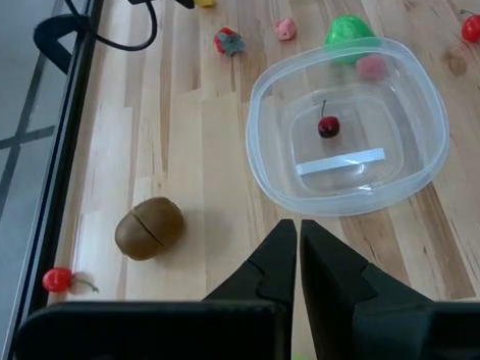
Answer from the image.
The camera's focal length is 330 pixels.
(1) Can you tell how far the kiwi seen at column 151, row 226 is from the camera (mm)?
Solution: approx. 299 millimeters
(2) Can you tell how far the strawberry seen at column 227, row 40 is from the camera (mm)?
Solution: approx. 422 millimeters
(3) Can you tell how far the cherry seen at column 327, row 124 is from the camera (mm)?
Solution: approx. 337 millimeters
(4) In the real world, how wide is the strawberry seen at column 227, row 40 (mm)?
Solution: approx. 34 millimeters
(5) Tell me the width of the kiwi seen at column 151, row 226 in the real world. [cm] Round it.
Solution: approx. 6 centimeters
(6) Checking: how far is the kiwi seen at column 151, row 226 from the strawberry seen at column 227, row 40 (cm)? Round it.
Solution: approx. 26 centimeters
